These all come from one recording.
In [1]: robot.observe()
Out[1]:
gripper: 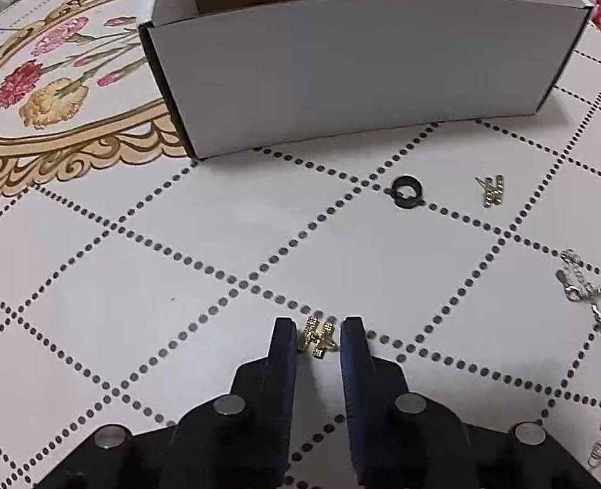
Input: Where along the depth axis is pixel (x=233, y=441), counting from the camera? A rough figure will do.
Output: Roughly 3 inches.
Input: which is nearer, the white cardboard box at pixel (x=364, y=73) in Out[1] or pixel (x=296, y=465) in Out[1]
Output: Pixel (x=296, y=465) in Out[1].
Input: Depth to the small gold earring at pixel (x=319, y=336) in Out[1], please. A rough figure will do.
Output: Roughly 5 inches.
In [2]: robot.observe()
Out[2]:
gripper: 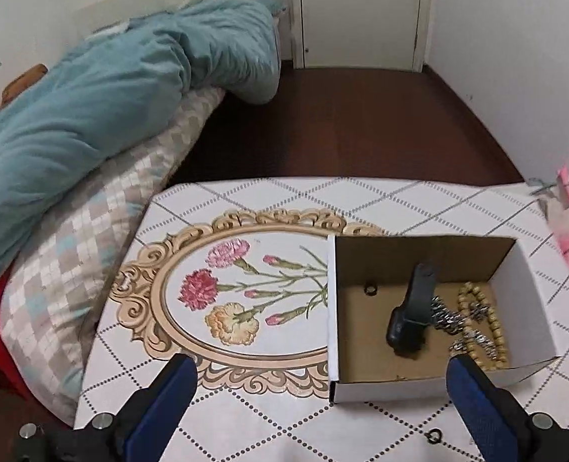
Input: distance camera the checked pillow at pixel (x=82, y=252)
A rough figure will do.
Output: Roughly 13 inches.
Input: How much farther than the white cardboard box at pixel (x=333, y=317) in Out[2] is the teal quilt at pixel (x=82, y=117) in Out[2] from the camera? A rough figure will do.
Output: Roughly 7 inches.
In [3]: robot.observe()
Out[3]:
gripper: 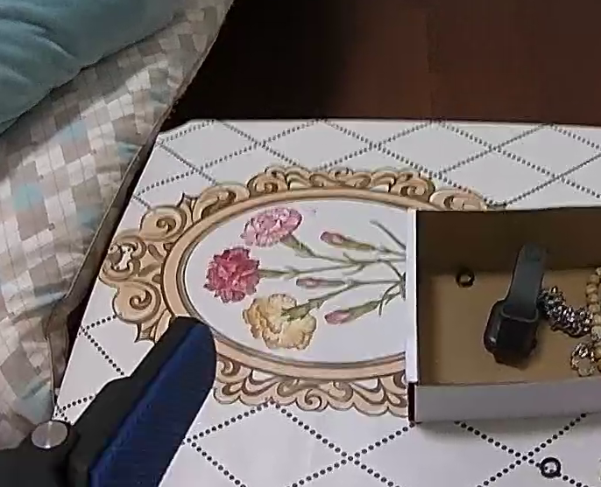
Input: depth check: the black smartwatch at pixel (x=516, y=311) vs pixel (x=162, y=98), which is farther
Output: Pixel (x=162, y=98).
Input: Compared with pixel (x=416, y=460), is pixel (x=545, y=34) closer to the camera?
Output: No.
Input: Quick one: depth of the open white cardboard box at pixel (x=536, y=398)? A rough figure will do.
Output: Roughly 11 inches.
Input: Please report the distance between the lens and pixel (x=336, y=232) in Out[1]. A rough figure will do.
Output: Roughly 6 inches.
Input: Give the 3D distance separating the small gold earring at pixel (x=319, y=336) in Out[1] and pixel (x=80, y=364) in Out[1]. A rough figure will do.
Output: Roughly 4 inches.
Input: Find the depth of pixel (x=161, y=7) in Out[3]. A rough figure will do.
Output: Roughly 23 inches.
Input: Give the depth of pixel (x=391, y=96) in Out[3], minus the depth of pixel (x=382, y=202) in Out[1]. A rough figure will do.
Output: 40 inches.
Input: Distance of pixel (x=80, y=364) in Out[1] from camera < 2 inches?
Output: No.
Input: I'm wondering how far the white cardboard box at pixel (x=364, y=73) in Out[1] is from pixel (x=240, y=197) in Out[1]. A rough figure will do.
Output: Roughly 3 inches.
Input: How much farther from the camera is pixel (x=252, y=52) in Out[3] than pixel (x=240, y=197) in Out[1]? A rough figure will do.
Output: 47 inches.
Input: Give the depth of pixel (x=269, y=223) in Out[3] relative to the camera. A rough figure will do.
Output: Roughly 17 inches.
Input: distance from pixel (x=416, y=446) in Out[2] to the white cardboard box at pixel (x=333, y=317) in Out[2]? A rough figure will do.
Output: Roughly 5 inches.
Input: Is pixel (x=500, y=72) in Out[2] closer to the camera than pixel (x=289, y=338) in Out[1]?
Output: No.
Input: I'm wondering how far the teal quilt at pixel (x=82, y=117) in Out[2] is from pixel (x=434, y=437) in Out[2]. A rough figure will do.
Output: Roughly 22 inches.
